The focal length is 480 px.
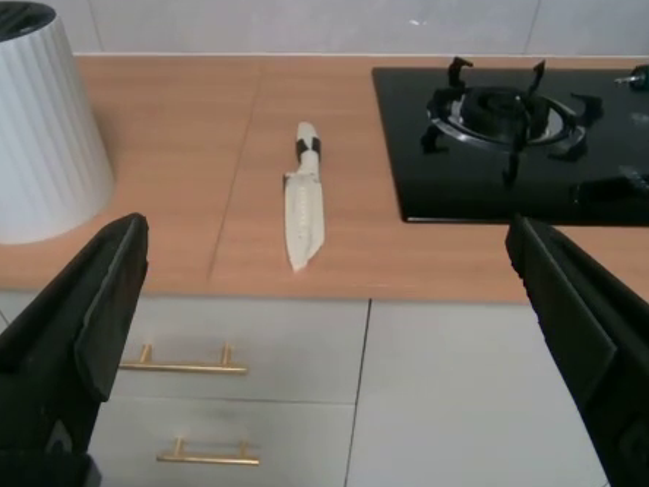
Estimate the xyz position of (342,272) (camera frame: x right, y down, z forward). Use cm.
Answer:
(1.6, 2.8, 44.7)

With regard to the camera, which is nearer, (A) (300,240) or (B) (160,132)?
(A) (300,240)

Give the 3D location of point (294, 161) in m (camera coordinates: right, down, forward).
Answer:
(-0.038, -0.101, 0.589)

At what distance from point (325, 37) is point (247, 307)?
23.19 inches

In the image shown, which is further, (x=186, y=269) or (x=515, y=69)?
(x=515, y=69)

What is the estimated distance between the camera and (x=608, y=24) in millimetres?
847

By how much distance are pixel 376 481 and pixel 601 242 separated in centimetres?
51.4

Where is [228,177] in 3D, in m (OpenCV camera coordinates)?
(-0.115, -0.078, 0.562)

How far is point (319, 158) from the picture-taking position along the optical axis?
58.4 cm

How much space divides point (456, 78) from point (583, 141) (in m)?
0.201

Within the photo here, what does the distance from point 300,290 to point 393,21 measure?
60.8 cm

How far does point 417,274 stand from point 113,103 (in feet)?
1.802

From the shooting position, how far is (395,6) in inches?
32.35

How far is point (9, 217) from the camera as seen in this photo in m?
0.439

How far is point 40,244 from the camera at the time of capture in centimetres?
46.2

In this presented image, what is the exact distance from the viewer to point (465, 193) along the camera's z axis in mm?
544

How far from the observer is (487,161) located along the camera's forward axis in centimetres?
59.6

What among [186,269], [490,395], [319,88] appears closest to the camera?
[186,269]

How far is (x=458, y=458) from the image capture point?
28.69 inches

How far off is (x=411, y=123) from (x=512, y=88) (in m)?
0.178

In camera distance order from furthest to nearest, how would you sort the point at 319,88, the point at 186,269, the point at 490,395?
the point at 319,88 → the point at 490,395 → the point at 186,269

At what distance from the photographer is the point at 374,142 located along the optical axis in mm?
629

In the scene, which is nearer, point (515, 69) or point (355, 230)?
point (355, 230)
